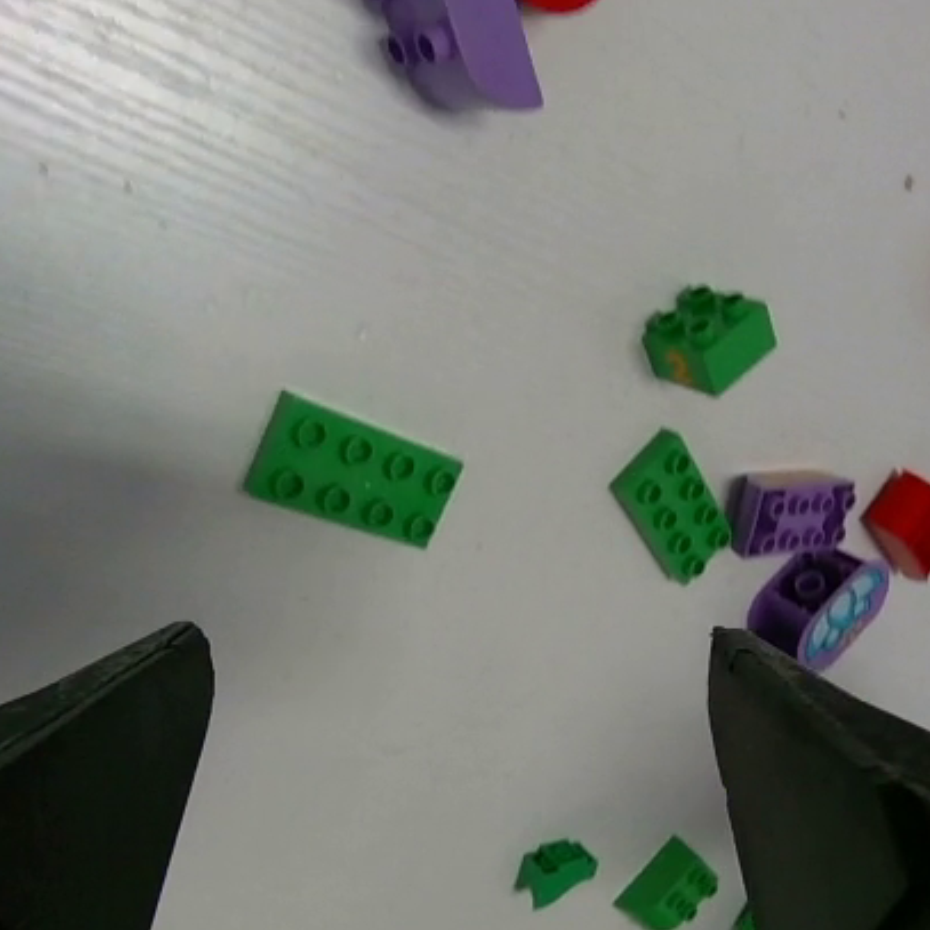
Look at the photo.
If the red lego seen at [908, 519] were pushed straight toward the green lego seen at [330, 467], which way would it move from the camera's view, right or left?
left
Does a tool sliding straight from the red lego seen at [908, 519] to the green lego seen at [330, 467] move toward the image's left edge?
yes
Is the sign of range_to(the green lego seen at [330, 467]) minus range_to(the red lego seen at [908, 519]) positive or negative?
negative
